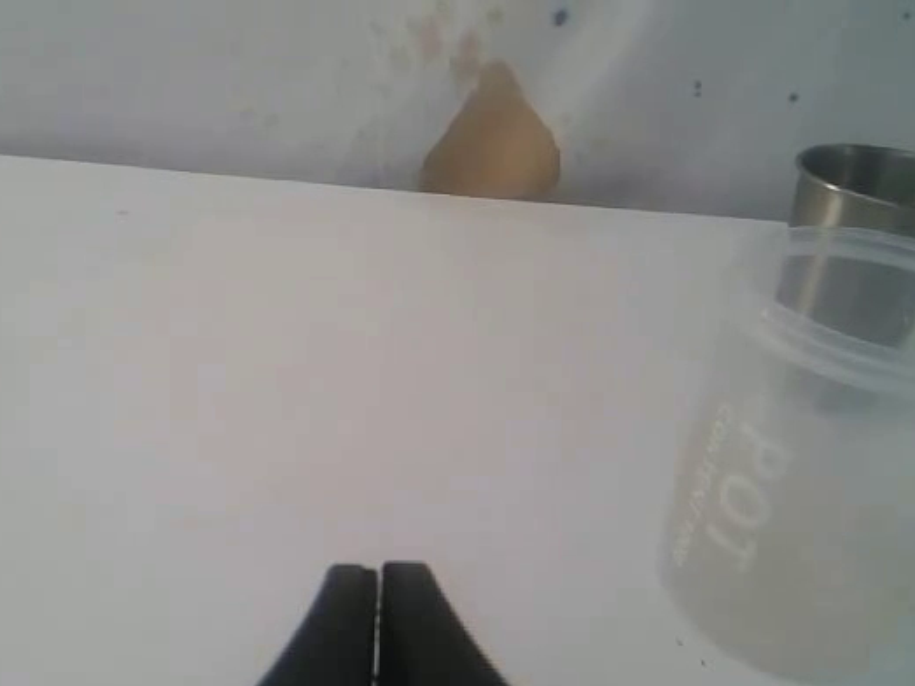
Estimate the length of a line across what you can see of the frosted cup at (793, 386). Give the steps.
True size ~ 16.2 cm
Edges: (793, 230), (793, 676)
Size in pixels = 676 - 230 = 446 px
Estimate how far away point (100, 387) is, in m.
0.437
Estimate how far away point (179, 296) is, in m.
0.524
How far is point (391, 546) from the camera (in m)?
0.353
